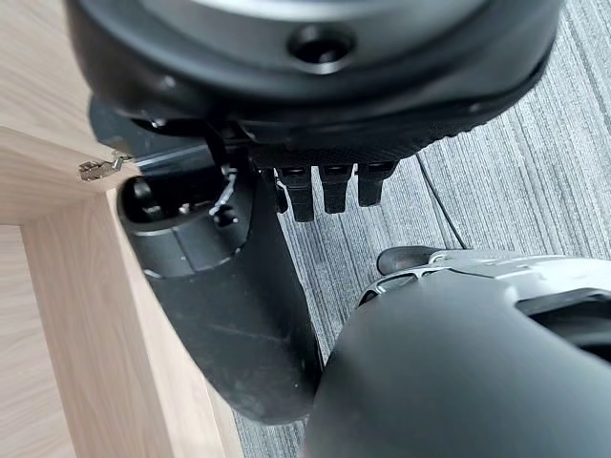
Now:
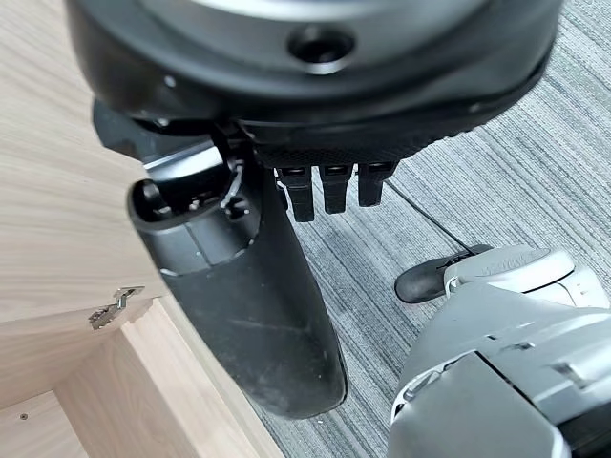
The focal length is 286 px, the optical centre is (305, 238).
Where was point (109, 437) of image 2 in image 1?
[63, 289]
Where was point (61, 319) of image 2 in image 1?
[53, 152]
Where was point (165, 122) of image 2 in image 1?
on the gripper
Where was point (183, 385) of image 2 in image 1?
hidden
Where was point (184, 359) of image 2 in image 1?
hidden
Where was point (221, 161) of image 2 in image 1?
moved
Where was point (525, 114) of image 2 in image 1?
[571, 146]
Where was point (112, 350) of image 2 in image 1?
[90, 209]
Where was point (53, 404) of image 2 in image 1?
[16, 239]
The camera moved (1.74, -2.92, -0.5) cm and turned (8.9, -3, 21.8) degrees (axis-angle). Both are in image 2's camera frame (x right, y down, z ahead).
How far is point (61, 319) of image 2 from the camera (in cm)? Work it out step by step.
Same point in image 1: (53, 152)
Lens distortion: small
With the camera's turn undone = (53, 152) rotated by (-8.9, 3, -21.8) degrees = (75, 291)
Disparity in y = 291 - 319 = -28 px
Pixels from centre = 291 - 238 = 53 px
Depth = (focal length * move down - pixels from centre * move ahead) / disparity = (286 * (-2.92) - 53 * (-0.5)) / (-28) = (-835.12 - (-26.5)) / (-28) = -808.62 / (-28) = 28.9 cm
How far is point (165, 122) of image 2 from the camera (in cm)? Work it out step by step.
Same point in image 1: it moves with the camera, so can't triangulate
Estimated depth: about 4.9 cm
